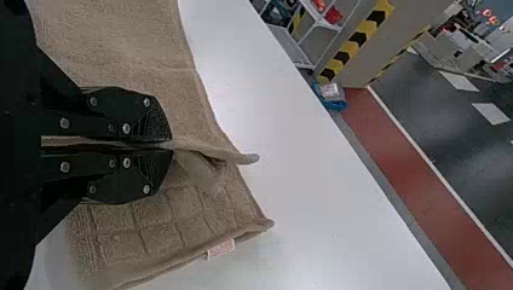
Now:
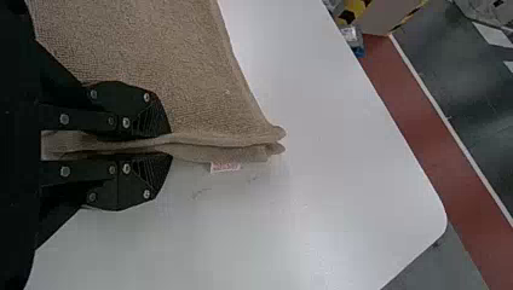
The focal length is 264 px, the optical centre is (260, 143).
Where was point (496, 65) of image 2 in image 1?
[466, 108]
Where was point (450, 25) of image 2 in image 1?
[420, 75]
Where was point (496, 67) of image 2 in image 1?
[466, 109]
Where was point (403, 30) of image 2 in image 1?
[379, 82]
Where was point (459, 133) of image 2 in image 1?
[444, 175]
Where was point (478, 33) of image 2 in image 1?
[445, 80]
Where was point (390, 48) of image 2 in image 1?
[369, 99]
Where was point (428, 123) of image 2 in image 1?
[414, 168]
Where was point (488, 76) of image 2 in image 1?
[461, 118]
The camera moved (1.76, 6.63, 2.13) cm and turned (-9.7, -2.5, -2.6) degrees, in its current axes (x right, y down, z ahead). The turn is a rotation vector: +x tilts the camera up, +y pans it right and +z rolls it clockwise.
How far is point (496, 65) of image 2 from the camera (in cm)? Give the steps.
Match in image 1: (466, 108)
Lens distortion: small
Corrected for the turn = (466, 108) rotated by (9.7, 2.5, 2.6) degrees = (496, 69)
Disparity in y = 69 − 65 = 4 px, too small to triangulate
Estimated depth ≈ 435.4 cm
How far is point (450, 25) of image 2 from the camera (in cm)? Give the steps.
Match in image 1: (420, 75)
Lens distortion: small
Corrected for the turn = (420, 75) rotated by (9.7, 2.5, 2.6) degrees = (451, 30)
Disparity in y = 30 − 25 = 5 px, too small to triangulate
Estimated depth ≈ 411.0 cm
